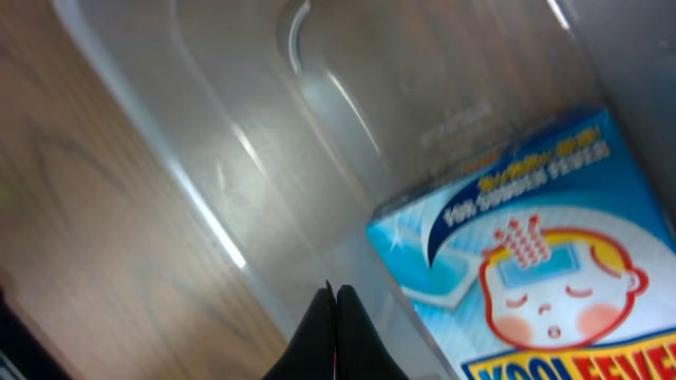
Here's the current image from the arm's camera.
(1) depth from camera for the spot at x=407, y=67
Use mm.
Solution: 159
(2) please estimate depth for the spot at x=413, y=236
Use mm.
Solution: 150
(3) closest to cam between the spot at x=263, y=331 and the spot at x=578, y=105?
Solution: spot at x=578, y=105
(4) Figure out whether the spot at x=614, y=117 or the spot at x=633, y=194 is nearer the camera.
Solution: spot at x=633, y=194
